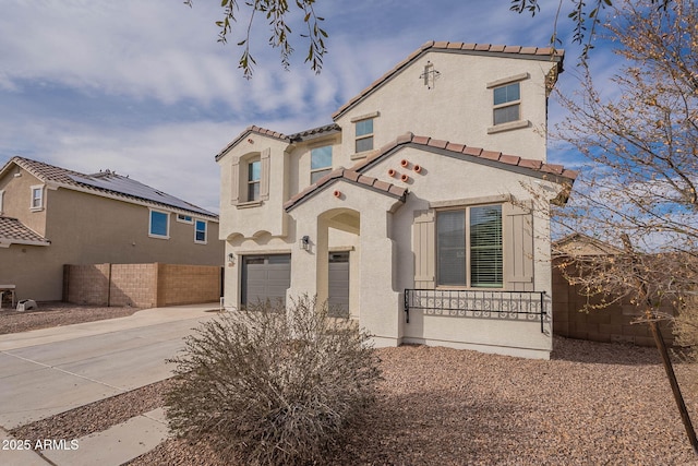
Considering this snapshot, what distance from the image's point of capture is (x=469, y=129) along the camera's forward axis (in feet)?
32.8

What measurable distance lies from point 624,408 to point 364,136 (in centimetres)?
953

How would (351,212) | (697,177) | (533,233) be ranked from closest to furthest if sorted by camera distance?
1. (697,177)
2. (533,233)
3. (351,212)

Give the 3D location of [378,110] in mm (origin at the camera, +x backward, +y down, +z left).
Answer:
(-11531, -3987, -979)

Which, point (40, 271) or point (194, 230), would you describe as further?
point (194, 230)

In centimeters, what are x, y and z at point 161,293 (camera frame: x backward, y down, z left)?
(-1653, 281, 875)

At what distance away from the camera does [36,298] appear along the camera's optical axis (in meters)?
17.1

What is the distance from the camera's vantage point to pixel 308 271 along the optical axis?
922 cm

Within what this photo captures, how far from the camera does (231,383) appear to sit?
3465mm

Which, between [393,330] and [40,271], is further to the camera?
[40,271]

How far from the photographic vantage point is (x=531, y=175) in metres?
7.34

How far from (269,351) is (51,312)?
15.7m

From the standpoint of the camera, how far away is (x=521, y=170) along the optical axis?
739cm

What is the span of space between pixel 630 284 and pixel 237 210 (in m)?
13.1

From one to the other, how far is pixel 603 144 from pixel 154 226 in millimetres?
23507

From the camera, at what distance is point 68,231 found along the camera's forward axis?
18.4 m

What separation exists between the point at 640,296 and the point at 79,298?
21.9m

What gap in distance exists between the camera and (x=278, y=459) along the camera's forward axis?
315 cm

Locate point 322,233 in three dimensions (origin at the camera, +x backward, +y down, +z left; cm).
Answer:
(-948, 0, 72)

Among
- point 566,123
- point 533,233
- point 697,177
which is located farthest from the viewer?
point 533,233

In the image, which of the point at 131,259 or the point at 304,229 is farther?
the point at 131,259

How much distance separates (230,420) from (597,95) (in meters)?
5.33

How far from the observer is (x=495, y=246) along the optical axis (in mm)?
7645
